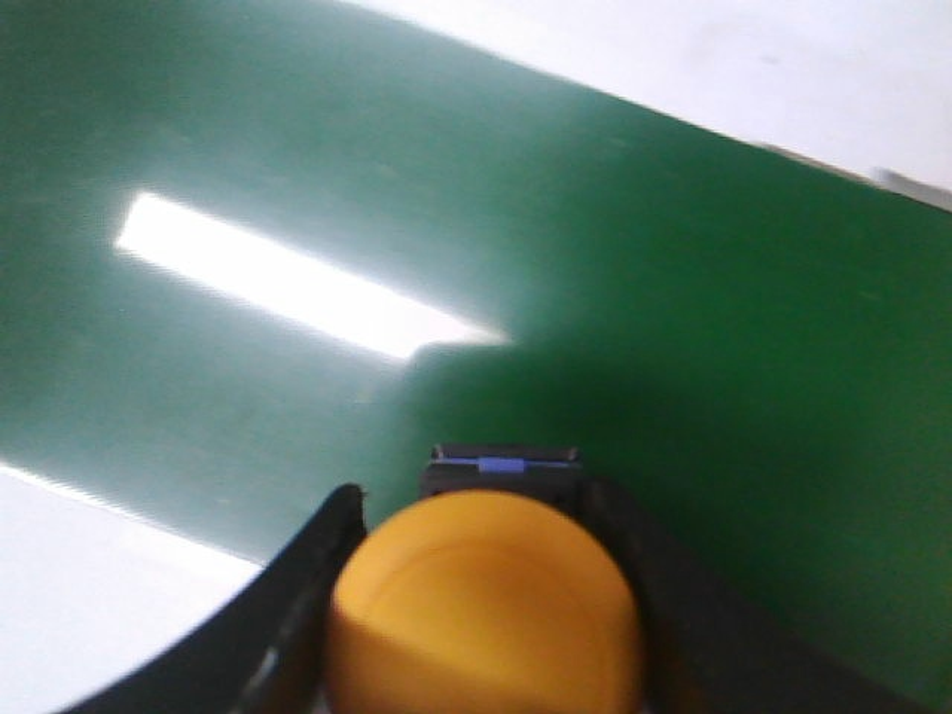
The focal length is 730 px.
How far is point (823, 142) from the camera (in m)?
0.266
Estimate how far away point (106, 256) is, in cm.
19.9
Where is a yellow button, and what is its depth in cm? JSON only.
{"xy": [481, 603], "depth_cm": 8.0}
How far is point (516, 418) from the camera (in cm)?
19.6
